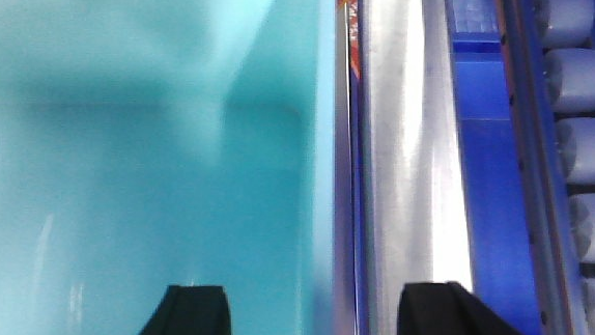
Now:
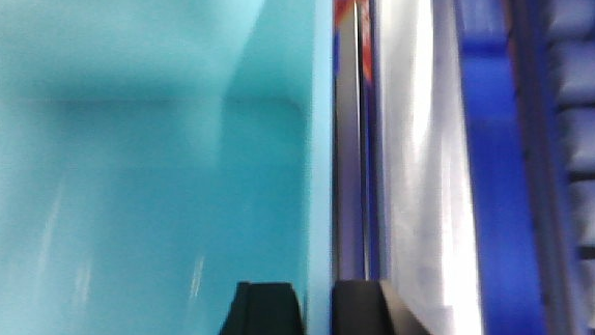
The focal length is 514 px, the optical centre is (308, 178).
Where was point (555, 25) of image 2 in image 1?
[550, 28]
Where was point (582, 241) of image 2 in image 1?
[580, 258]
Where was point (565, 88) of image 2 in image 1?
[561, 95]
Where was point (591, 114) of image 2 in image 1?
[589, 123]
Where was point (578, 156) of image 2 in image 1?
[576, 167]
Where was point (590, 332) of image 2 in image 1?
out of view
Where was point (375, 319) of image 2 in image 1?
on the gripper
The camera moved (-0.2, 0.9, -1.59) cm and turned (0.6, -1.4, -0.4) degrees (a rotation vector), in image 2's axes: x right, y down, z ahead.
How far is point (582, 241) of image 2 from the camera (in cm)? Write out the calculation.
Match in image 1: (580, 258)
Lens distortion: small
With the camera's turn undone = (580, 258) rotated by (-0.6, 1.4, 0.4) degrees = (596, 267)
Parallax in y = 267 − 241 = 26 px
Pixels from centre = 267 − 178 = 89 px
Depth = (focal length × move down − pixels from centre × move ahead) ÷ parallax = (514 × 0.9 − 89 × (-1.59)) ÷ 26 = (462.6 − (-141.51)) ÷ 26 = 604.11 ÷ 26 = 23.2 cm
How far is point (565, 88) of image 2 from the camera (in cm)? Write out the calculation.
Match in image 1: (561, 95)
Lens distortion: small
With the camera's turn undone = (561, 95) rotated by (-0.6, 1.4, 0.4) degrees = (577, 101)
Parallax in y = 101 − 88 = 13 px
Pixels from centre = 101 − 178 = -77 px
Depth = (focal length × move down − pixels from centre × move ahead) ÷ parallax = (514 × 0.9 − (-77) × (-1.59)) ÷ 13 = (462.6 − 122.43) ÷ 13 = 340.17 ÷ 13 = 26.2 cm
